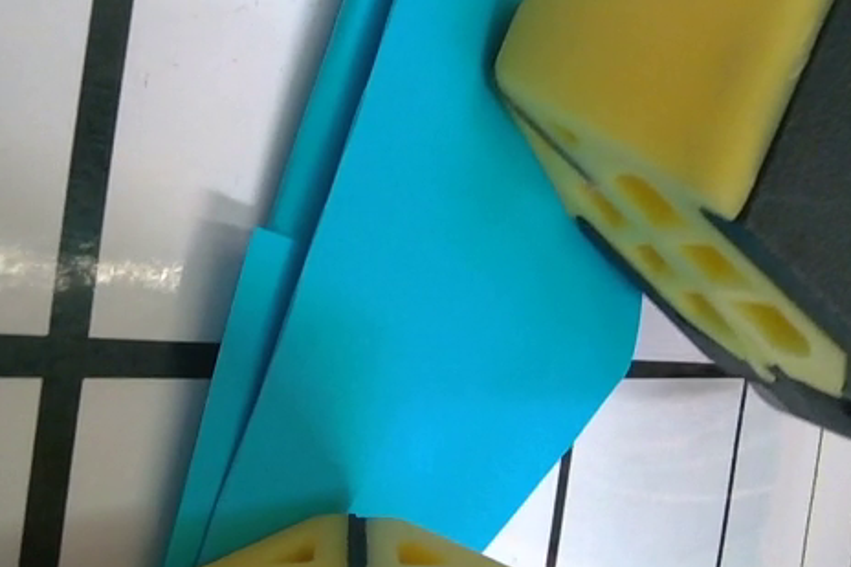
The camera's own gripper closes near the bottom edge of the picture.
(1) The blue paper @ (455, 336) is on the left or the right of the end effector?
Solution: From what I can see, right.
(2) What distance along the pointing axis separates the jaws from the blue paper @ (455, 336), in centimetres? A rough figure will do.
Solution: 2 centimetres more.
